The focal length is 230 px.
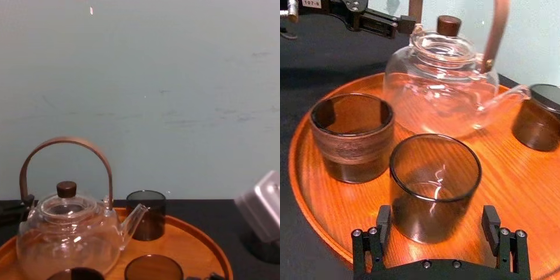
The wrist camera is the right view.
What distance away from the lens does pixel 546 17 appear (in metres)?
0.379

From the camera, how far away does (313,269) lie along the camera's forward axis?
15.9 centimetres

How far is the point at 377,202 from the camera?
199mm

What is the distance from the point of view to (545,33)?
389 mm

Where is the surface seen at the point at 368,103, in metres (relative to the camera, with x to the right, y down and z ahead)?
(-0.051, -0.036, 0.229)

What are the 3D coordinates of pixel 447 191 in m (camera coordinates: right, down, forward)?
(0.026, 0.048, 0.211)

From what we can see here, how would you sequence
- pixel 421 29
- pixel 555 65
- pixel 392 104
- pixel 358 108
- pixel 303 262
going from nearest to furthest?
pixel 303 262
pixel 358 108
pixel 392 104
pixel 421 29
pixel 555 65

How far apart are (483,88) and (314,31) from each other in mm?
482

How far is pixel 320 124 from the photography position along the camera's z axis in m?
0.196

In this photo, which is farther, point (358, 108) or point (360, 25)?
point (360, 25)

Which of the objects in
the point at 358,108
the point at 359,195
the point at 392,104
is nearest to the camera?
the point at 359,195

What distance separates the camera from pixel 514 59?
0.448 m

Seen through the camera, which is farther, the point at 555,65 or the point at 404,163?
the point at 555,65

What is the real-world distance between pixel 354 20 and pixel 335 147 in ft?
0.482

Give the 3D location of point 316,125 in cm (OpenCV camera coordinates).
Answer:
(-8.2, -1.2, 18.5)

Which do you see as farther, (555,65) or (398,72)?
(555,65)

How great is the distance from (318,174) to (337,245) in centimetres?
8.2

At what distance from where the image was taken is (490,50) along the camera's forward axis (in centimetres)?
20.4

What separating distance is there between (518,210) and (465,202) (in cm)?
8.7

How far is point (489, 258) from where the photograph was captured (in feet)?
0.560

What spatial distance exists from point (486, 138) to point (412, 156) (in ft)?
0.419

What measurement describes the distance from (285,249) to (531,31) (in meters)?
0.471

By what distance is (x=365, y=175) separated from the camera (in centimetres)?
21.0
